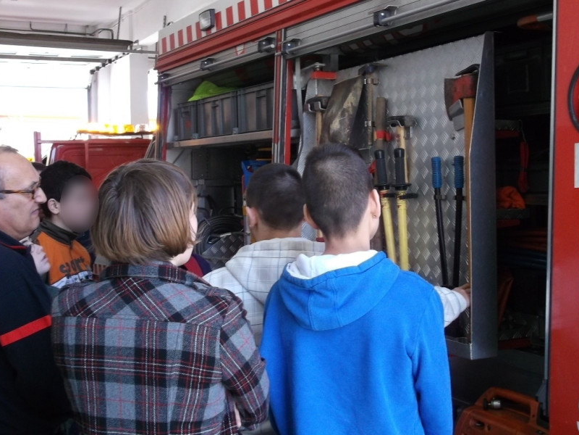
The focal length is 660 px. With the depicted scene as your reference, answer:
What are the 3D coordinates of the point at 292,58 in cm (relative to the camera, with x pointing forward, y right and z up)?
(360, 1, 87)

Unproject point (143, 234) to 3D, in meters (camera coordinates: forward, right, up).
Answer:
(1.43, -0.31, -0.04)

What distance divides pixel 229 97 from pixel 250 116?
29 cm

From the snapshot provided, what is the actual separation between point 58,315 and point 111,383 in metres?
0.21

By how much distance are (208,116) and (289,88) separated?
132 centimetres

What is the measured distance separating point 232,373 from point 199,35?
358 cm

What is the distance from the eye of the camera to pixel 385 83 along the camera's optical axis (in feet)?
10.4

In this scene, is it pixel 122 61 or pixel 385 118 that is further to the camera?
pixel 122 61

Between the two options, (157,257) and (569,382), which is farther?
(569,382)

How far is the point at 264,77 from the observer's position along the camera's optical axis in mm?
4819

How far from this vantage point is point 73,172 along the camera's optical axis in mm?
3253

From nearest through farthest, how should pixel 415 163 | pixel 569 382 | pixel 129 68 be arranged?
pixel 569 382
pixel 415 163
pixel 129 68

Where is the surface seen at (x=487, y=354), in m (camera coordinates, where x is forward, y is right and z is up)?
(2.51, 0.76, -0.52)

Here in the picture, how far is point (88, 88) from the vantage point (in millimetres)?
14656

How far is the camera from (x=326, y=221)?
168 centimetres

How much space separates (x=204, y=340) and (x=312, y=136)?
94.5 inches

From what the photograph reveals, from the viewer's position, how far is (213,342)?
1.39 metres

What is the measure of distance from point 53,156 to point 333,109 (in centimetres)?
440

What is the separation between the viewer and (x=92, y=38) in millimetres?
10178

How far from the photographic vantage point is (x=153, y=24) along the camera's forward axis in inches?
388

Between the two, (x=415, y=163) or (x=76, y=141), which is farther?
(x=76, y=141)

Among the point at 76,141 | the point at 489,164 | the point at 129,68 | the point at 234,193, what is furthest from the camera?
the point at 129,68

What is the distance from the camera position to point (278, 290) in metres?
1.79
